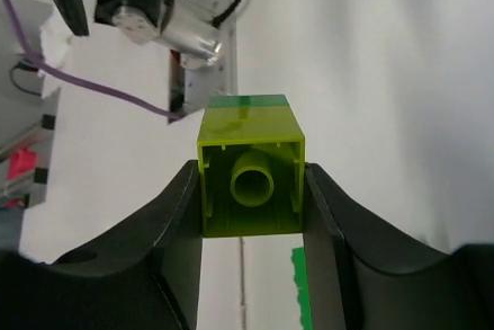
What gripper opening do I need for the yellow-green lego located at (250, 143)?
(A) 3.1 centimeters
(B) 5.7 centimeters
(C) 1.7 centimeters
(A) 3.1 centimeters
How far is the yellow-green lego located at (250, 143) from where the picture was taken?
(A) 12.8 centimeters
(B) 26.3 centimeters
(A) 12.8 centimeters
